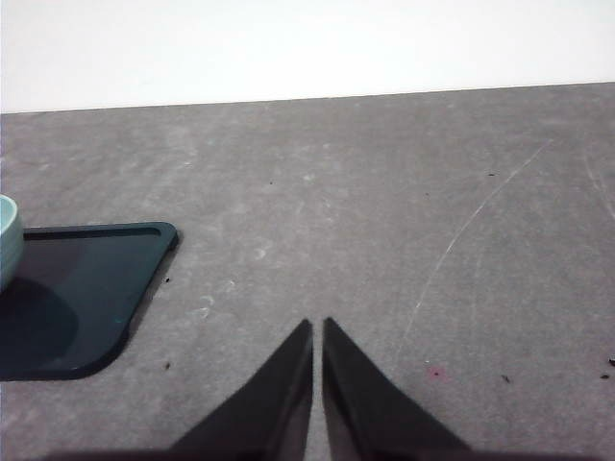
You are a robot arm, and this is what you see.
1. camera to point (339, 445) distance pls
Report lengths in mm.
96 millimeters
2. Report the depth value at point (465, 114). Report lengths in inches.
22.4 inches
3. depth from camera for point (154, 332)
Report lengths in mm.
285 millimeters
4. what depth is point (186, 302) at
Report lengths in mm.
308 millimeters
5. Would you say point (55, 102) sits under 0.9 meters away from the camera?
yes
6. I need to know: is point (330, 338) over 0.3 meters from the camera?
no
